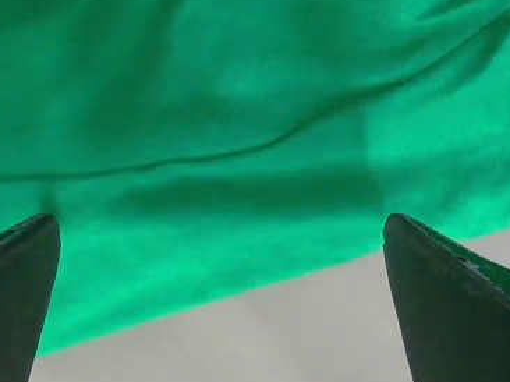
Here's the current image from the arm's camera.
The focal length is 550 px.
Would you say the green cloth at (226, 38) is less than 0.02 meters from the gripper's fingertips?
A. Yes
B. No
B. No
